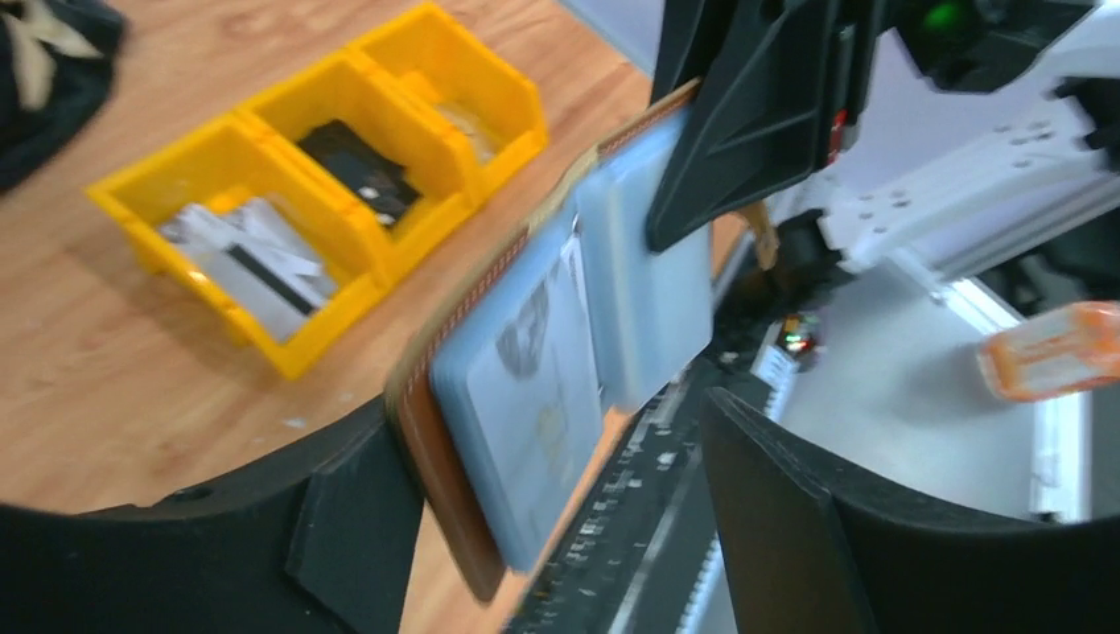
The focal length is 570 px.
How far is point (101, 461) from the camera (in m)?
0.39
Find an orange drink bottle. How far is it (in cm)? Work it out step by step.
Location: (1051, 357)
Edge pixels: (1044, 313), (1063, 394)
Apparent span = √((1063 - 1044)² + (394 - 313)²) = 83 px
True span ≈ 10.6 cm
Distance = focal length × true span / apparent span = 570 × 10.6 / 83 = 72.8 cm
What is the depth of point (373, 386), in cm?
47.6
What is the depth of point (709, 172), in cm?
18.9
